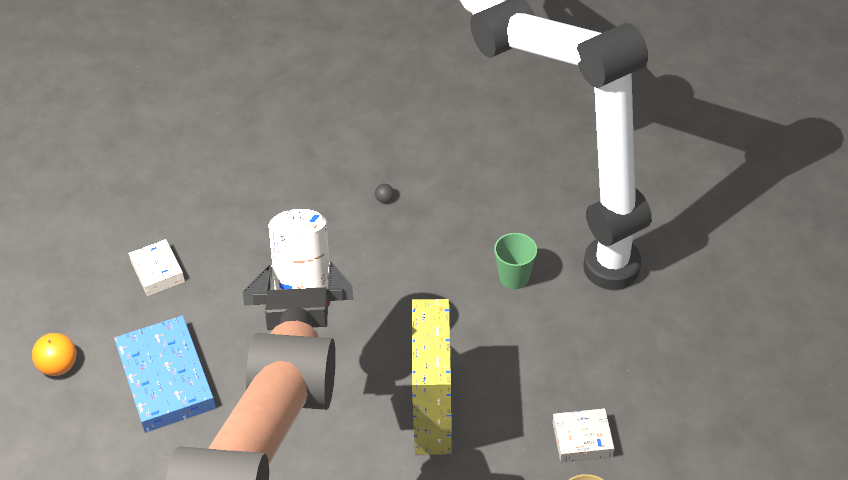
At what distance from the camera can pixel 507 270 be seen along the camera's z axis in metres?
2.37

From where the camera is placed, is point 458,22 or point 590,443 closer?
point 590,443

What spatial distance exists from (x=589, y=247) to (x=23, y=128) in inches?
44.74

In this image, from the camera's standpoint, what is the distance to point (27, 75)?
2.79 metres

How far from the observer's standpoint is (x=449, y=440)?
85.47 inches

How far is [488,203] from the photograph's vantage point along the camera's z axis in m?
2.55

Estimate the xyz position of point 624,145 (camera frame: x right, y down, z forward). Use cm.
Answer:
(32.2, -15.2, 220.4)

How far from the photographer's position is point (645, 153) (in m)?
2.62

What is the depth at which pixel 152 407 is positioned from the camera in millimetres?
2231

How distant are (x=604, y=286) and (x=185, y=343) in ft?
2.40

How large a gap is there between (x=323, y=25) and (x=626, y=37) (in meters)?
0.94

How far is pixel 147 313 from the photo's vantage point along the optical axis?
7.861ft

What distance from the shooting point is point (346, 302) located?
94.64 inches

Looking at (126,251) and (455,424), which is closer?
(455,424)

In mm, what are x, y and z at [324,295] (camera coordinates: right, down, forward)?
(-140, 78, 1935)

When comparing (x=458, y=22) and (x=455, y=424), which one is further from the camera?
(x=458, y=22)

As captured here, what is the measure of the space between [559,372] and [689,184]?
50.0 centimetres
